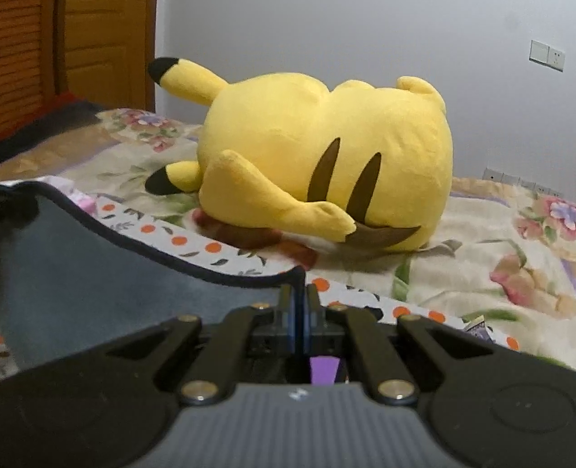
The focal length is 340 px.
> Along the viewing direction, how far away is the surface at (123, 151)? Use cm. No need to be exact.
roughly 70cm
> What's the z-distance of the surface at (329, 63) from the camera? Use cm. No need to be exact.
roughly 136cm
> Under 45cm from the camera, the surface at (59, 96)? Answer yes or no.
no
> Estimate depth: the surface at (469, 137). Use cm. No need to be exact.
roughly 126cm
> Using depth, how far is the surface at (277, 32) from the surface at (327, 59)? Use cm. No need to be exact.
roughly 28cm
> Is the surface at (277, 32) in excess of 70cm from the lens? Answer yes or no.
yes
